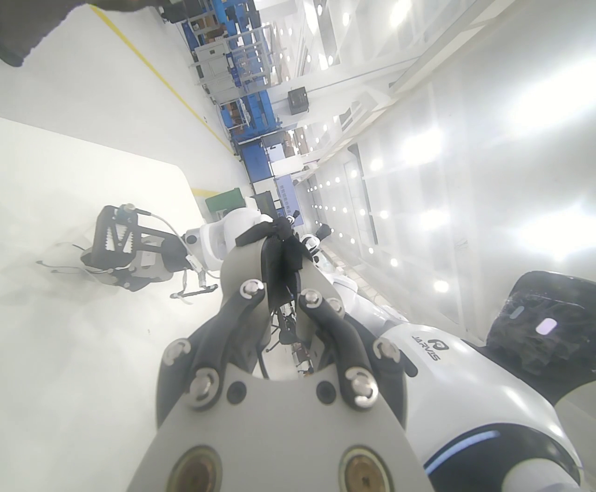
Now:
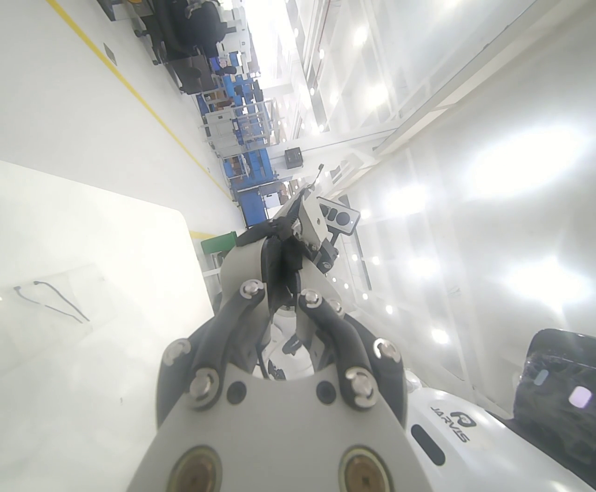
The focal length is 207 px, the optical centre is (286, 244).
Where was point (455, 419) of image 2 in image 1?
[431, 344]
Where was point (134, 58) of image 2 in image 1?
out of view
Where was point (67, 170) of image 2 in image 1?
[58, 125]
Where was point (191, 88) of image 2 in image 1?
[174, 14]
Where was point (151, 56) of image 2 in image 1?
out of view
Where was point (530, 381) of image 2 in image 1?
[506, 315]
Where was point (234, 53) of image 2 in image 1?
out of view
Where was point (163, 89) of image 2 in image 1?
[143, 17]
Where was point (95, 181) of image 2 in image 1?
[89, 136]
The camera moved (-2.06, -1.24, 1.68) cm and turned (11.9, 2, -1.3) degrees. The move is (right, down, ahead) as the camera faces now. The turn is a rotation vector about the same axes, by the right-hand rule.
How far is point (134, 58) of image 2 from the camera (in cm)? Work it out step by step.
Match in image 1: out of view, so can't triangulate
Depth ~ 223.7 cm
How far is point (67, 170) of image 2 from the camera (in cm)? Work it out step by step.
Match in image 1: (58, 125)
Lens distortion: small
With the camera's turn undone = (58, 125) rotated by (-11.9, -2, 1.3) degrees = (66, 169)
Parallax in x = 66 - 67 = -1 px, too small to triangulate
Depth ~ 112.5 cm
